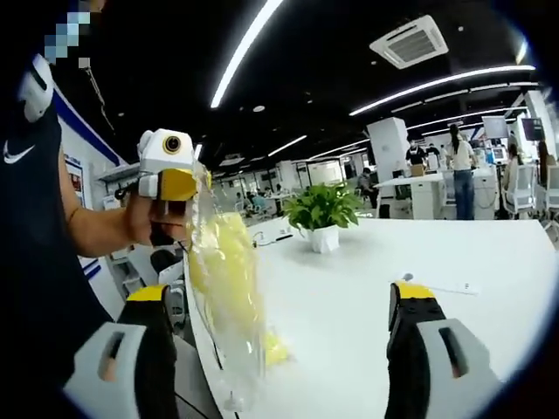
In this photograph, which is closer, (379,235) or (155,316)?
(155,316)

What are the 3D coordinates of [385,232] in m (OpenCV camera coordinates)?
(0.549, 0.138, 0.846)

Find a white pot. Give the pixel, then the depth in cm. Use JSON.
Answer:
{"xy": [324, 239], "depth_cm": 80.8}

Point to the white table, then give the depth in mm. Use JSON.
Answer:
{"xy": [367, 289], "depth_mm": 468}

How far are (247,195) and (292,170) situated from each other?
5.309 feet

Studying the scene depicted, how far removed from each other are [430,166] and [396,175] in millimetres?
1146

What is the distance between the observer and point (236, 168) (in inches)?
226.84

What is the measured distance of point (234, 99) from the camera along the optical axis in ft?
9.36

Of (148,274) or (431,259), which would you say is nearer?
(431,259)

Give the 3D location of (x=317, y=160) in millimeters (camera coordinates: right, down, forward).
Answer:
(1200, -1510, 5810)

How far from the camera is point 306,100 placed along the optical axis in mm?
3382

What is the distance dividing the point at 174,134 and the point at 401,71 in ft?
12.42

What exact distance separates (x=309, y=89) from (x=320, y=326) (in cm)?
360.1

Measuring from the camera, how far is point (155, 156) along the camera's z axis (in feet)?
0.61

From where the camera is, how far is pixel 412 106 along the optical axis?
11.999 feet

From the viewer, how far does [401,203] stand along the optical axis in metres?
3.83

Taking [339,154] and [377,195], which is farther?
[339,154]

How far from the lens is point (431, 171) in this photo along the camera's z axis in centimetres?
331.4

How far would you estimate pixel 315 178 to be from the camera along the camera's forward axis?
5.80 m

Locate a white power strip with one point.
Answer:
(441, 285)
